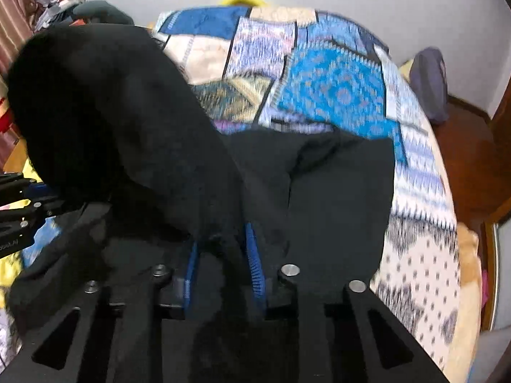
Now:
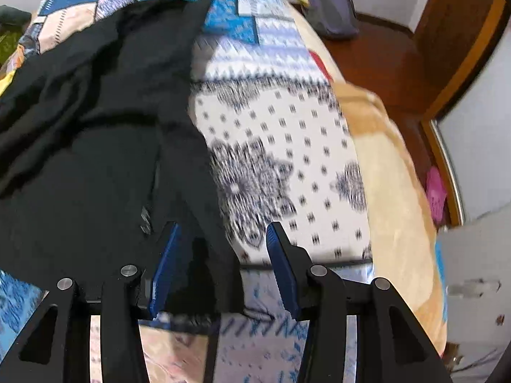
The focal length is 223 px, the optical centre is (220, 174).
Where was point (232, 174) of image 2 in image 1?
hidden
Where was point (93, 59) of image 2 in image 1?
[290, 163]
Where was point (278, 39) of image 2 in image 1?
[420, 161]
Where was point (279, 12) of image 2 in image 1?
[418, 120]
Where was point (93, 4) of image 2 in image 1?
[227, 43]
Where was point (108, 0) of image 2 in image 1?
[243, 43]
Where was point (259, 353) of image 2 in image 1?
out of view
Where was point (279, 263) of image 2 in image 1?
on the gripper
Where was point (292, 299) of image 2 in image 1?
on the gripper
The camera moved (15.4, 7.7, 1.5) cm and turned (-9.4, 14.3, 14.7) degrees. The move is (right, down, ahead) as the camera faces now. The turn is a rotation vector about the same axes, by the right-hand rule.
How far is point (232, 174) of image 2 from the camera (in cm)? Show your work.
Match in image 1: hidden, so can't triangulate
Depth: about 20.2 cm
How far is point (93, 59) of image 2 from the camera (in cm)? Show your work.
Match in image 1: (290, 163)
Lens distortion: too large to triangulate
Depth: about 20.5 cm
